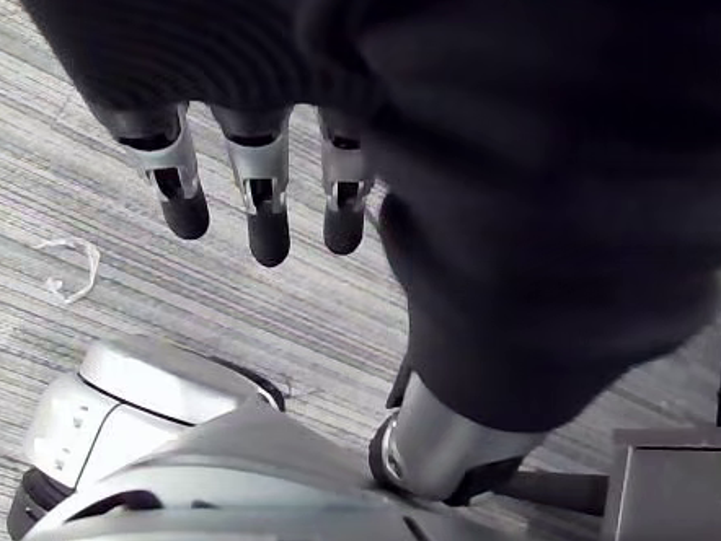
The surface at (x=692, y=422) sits 72.6 centimetres from the camera.
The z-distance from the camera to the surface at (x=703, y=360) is 76.7 centimetres.
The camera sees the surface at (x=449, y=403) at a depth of 6.6 centimetres.
